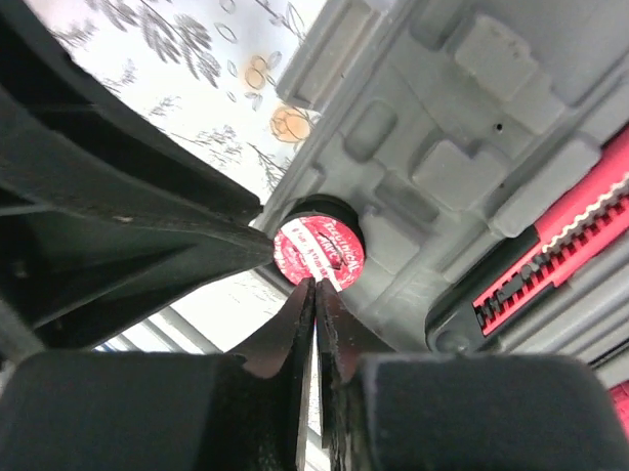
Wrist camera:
Q: please estimate depth for pixel column 567, row 205
Measure in mm. Just the number.
A: 141
Q: Length of the straight line joining pixel column 603, row 237 and pixel column 183, row 85 in mm? Just the number.
A: 187
Q: What is the direct line distance between pixel column 280, row 268 and pixel column 503, row 242 in mm? Just the number.
A: 96
Q: distance camera pixel column 280, row 268
Measure in mm. Just the number.
A: 187
Q: What's the length of the vector from pixel column 476, row 332 to pixel column 2, row 285 in mm? Just the number.
A: 160
Q: How far does the camera sit from pixel column 183, row 85 in mm? Just the number.
A: 192
